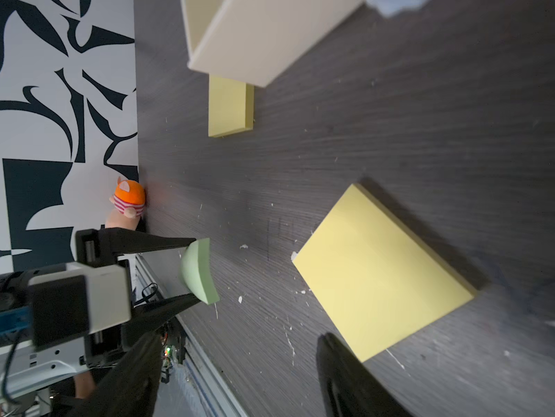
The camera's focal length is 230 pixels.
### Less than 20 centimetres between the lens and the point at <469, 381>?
Yes.

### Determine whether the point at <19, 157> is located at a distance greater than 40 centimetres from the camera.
Yes.

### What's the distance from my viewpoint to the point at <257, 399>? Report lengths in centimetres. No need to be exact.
26 centimetres.

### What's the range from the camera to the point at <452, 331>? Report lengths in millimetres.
135 millimetres.

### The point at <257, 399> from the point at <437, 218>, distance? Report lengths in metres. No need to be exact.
0.26 metres.

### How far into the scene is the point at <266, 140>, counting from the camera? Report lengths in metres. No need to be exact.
0.23 metres.

